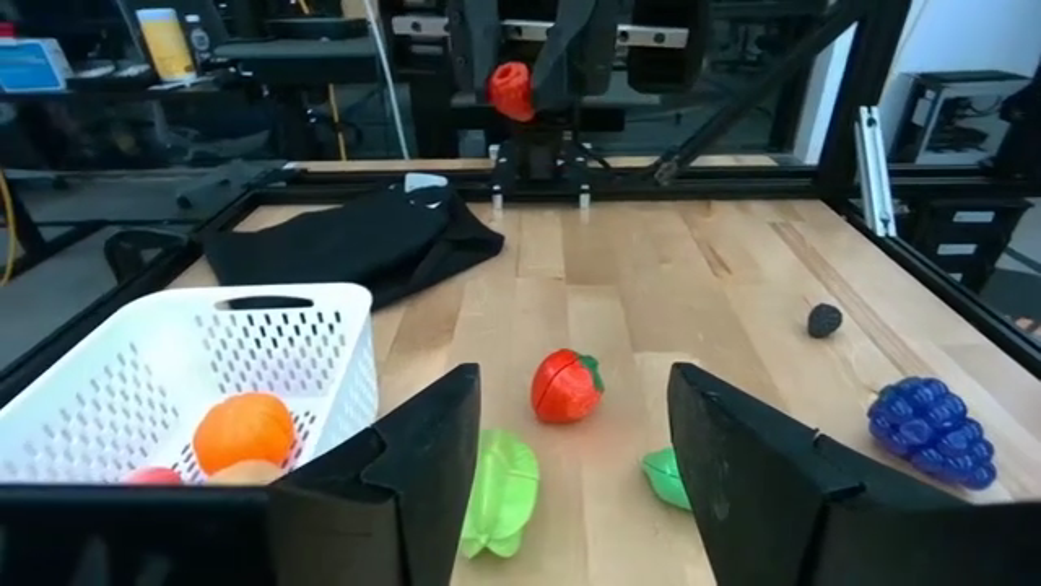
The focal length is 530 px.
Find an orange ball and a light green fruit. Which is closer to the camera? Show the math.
Orange ball: pixel (244, 432), depth ≈ 28.6 cm
Light green fruit: pixel (505, 494), depth ≈ 25.3 cm
Compare the depths: 25.3 < 28.6
Answer: light green fruit
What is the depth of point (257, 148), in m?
2.98
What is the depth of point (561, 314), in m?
0.45
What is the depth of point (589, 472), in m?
0.31
